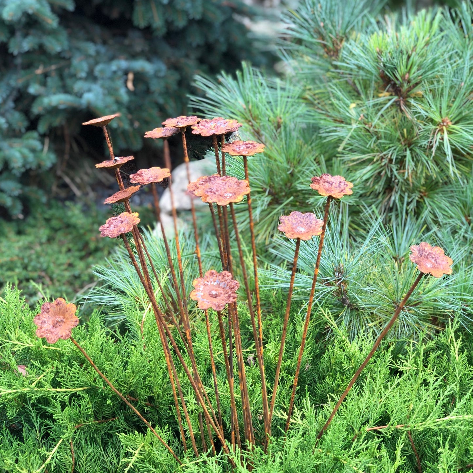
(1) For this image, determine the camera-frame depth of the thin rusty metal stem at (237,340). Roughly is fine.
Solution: about 1.1 meters
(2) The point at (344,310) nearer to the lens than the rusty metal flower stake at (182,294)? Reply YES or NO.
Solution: NO
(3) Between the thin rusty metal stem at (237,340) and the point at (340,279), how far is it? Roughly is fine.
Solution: about 0.4 meters
